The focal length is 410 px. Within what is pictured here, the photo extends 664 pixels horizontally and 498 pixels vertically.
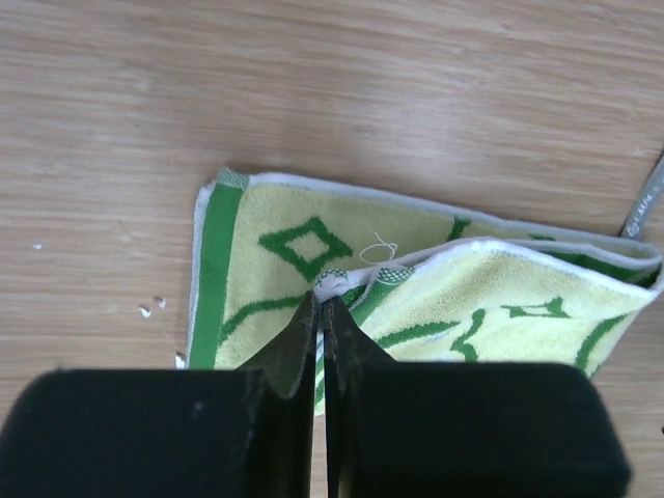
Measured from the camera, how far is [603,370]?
30.3 centimetres

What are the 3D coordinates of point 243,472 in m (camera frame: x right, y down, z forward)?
(-0.006, 0.016, 0.029)

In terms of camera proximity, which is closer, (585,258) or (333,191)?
(333,191)

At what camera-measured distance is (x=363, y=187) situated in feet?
0.662

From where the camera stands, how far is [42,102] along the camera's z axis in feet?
0.539

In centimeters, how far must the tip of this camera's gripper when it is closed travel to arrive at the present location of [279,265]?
7.1

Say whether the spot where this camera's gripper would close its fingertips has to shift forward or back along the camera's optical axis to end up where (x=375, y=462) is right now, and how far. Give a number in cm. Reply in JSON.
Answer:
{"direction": "back", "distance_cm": 11.7}

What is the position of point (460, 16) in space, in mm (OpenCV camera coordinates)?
(53, -98, 169)

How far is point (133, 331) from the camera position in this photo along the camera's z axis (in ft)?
0.747

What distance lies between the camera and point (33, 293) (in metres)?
0.207

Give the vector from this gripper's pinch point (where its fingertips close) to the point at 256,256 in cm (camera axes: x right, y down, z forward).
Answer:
(-3.6, -1.5, 6.1)

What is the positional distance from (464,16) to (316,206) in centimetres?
10.5

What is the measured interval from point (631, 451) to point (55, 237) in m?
0.481

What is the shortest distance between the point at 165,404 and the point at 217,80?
0.164 metres

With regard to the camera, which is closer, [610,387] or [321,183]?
[321,183]

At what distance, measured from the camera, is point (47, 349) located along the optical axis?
0.741 ft

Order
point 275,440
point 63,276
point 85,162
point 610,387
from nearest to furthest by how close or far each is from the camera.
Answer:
point 275,440
point 85,162
point 63,276
point 610,387

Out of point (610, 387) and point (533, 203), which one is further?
point (610, 387)

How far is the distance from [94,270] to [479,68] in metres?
0.209

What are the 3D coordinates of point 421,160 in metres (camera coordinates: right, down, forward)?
(0.043, -0.044, 0.199)

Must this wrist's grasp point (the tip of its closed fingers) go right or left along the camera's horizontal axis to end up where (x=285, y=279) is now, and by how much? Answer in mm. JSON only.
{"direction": "left", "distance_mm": 22}

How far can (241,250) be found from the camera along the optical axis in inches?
8.15

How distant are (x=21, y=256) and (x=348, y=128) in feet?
0.557

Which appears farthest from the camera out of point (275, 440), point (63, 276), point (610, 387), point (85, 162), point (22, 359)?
point (610, 387)

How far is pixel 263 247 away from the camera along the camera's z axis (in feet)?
0.682

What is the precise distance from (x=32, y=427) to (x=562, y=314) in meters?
0.264

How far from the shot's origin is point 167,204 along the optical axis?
0.193 meters
